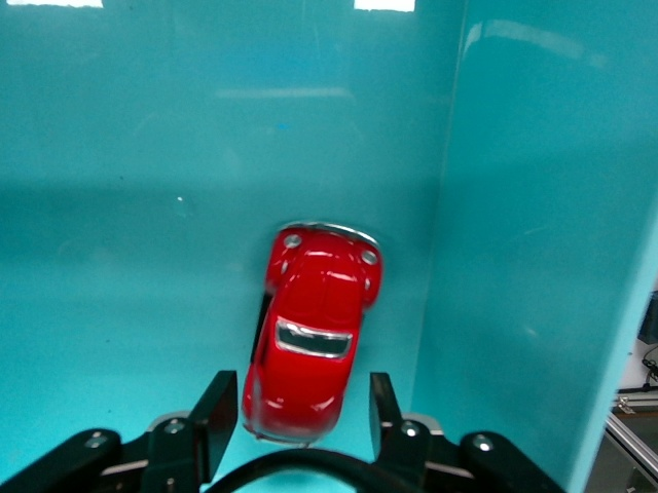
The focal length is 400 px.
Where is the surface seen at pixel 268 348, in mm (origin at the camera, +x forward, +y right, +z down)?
(150, -24, 38)

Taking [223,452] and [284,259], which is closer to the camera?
[223,452]

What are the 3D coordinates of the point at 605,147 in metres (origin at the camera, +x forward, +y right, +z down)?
(0.102, 0.071, -0.026)

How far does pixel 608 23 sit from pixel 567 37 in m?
0.013

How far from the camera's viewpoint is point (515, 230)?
13.6 centimetres

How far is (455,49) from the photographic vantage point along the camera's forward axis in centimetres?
16.3

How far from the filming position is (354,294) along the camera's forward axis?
157 mm

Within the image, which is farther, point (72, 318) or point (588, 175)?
point (72, 318)

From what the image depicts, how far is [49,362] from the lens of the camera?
0.627ft

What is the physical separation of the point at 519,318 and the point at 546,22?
3.71 inches

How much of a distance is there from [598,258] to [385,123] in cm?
9.8

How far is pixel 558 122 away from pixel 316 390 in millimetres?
122

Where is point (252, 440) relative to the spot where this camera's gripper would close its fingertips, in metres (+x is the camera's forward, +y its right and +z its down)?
(0.052, -0.032, 0.045)

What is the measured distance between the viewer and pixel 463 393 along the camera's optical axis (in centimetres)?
17.4

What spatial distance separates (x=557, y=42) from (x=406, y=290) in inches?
4.75

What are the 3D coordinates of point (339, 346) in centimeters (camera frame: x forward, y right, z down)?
(15.1, 0.3, 3.7)

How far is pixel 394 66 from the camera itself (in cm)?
16.2

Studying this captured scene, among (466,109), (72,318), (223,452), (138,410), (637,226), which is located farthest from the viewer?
(138,410)

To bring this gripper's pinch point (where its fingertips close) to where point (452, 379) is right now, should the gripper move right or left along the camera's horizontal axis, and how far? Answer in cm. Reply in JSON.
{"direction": "right", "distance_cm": 6.6}

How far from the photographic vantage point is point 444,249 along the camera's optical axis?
0.604ft

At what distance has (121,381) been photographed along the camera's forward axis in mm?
199

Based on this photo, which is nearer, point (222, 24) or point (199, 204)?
point (222, 24)

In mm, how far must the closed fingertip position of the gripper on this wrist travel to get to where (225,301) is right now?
59

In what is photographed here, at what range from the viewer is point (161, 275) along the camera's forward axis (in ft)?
0.598

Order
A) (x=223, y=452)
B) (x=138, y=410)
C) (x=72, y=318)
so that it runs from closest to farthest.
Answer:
(x=223, y=452), (x=72, y=318), (x=138, y=410)

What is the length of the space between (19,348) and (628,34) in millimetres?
258

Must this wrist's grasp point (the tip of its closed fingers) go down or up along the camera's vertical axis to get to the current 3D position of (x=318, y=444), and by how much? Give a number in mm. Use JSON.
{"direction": "down", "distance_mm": 52}
